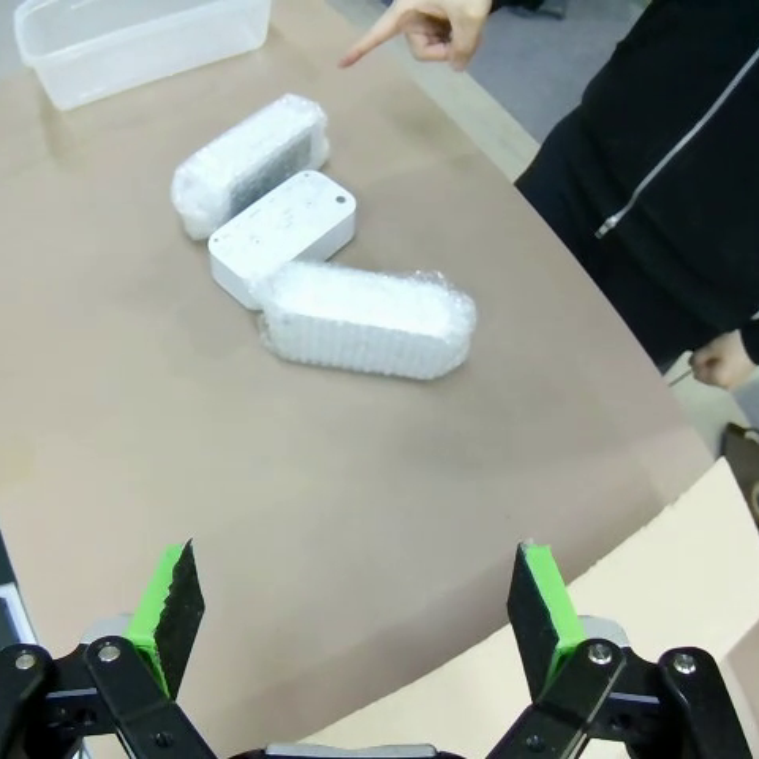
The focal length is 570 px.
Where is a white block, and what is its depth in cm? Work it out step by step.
Location: (304, 220)
Edge pixels: (218, 282), (348, 192)
Apparent size = √((348 - 218)² + (282 - 192)²) = 158 px
True size ≈ 14.4 cm
Depth = focal length · true size / apparent size = 570 · 14.4 / 158 = 51.9 cm
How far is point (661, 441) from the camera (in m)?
0.469
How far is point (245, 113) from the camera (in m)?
0.609
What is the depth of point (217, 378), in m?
0.472
